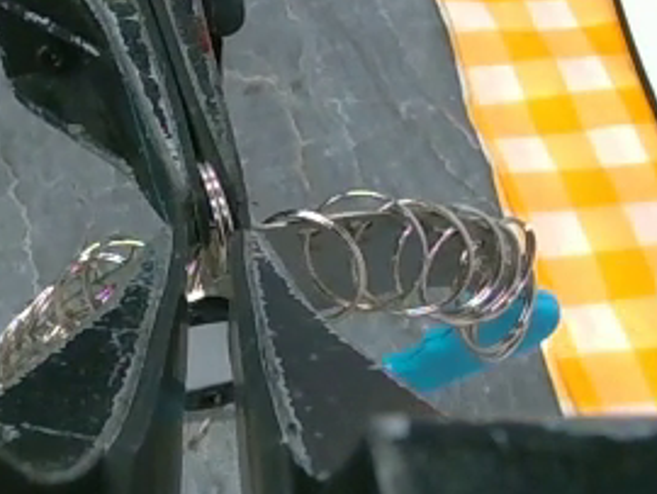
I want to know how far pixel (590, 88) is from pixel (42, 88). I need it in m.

0.405 metres

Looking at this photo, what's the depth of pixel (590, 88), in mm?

545 millimetres

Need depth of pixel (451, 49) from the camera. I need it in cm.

55.8 centimetres

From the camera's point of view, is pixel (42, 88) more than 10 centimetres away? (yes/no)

Yes

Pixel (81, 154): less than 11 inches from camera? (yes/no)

No

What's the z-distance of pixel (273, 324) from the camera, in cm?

10.8 centimetres

